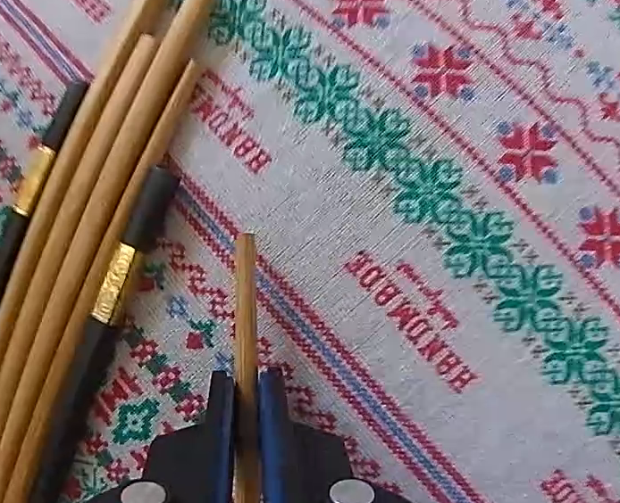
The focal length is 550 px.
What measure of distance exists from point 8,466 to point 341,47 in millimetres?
147

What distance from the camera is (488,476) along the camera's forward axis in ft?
0.386

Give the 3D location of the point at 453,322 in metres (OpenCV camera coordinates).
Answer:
(0.033, 0.016, 0.124)

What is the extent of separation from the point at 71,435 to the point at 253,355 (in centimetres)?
5.8

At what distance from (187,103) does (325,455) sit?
0.319 ft

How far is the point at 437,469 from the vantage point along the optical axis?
120 millimetres

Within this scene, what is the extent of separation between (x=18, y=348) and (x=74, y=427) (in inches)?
1.05

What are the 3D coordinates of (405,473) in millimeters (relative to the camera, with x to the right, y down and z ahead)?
(23, 52, 121)

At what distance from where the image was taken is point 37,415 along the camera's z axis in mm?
130

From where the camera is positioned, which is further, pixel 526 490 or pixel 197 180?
pixel 197 180

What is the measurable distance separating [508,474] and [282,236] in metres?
0.079

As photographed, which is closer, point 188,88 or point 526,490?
point 526,490

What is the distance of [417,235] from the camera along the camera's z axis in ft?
0.417

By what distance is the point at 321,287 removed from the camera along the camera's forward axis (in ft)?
0.424

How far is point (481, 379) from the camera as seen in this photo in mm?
121

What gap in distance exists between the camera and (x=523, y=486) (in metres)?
0.116

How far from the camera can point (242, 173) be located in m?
0.135

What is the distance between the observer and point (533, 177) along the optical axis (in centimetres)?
12.4

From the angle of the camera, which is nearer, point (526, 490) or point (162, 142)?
point (526, 490)

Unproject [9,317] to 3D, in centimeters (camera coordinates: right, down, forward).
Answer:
(-8.2, 1.9, 13.5)

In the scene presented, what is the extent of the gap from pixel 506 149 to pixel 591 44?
4.1 cm
